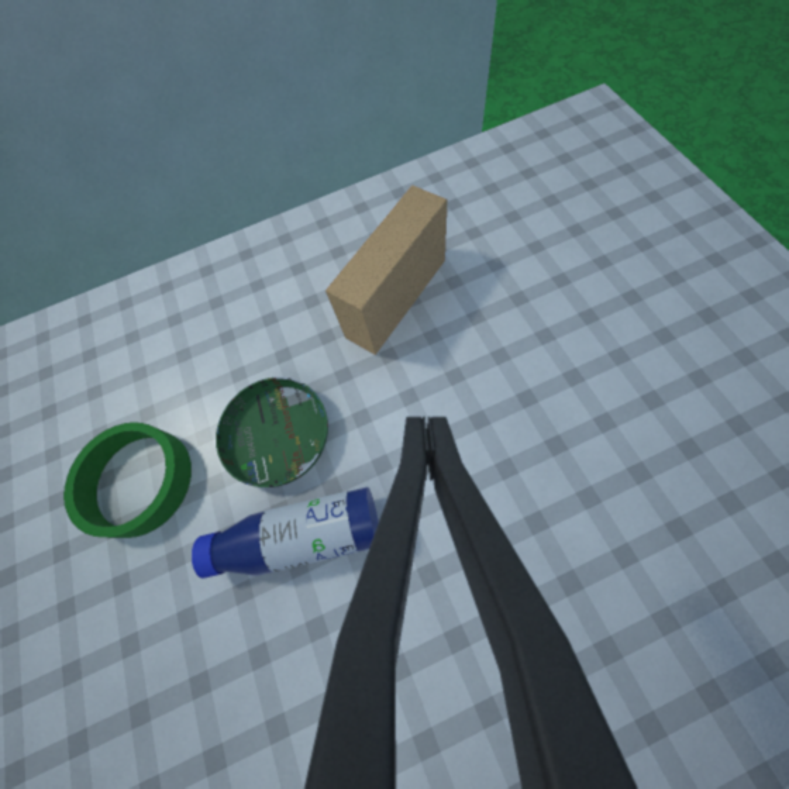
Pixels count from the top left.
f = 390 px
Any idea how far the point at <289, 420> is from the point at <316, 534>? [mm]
110
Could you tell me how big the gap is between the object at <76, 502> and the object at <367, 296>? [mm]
170
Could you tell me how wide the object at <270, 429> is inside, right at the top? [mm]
91
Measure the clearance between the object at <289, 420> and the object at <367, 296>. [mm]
59
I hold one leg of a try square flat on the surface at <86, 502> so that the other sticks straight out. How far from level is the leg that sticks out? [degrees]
0
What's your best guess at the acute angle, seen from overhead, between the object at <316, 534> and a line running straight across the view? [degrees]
12
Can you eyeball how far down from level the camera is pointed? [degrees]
68
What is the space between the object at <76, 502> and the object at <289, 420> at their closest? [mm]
31
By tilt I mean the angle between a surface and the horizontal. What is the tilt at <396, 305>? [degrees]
90
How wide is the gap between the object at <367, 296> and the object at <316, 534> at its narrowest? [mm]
120
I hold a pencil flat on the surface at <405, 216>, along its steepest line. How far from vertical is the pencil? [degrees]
90
